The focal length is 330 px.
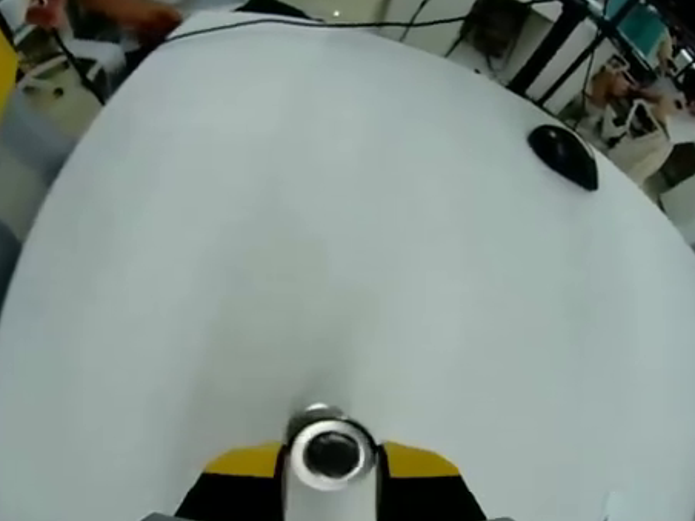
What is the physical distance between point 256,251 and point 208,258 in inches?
1.19

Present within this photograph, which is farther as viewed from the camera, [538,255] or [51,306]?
[538,255]

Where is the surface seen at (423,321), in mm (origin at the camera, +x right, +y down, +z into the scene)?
(49, 39, 203)

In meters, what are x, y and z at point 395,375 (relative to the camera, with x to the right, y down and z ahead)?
(0.030, 0.069, 0.187)

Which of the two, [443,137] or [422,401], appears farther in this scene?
[443,137]

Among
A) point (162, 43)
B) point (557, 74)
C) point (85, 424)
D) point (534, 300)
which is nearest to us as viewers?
point (85, 424)

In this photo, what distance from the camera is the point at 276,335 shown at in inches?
7.10

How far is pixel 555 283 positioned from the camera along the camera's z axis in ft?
0.797

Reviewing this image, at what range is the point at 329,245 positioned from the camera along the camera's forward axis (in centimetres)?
20.8

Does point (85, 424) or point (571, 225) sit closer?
point (85, 424)

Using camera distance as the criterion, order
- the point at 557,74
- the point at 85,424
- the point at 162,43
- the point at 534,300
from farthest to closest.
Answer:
the point at 557,74 → the point at 162,43 → the point at 534,300 → the point at 85,424

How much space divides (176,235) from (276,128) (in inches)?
4.41

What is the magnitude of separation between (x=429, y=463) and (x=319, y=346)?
10.9cm

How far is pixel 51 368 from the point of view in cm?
13.8

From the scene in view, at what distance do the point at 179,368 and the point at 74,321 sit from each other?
84 millimetres

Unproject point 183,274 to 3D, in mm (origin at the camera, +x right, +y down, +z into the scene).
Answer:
(-99, 6, 181)

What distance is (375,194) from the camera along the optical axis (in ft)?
0.752

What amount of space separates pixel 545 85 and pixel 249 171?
201.4 cm

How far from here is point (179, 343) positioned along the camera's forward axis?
166 mm

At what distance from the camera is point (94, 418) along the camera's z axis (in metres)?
0.136

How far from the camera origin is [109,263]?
172mm

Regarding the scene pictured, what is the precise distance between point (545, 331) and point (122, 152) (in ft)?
1.191

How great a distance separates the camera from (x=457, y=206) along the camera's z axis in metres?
0.243
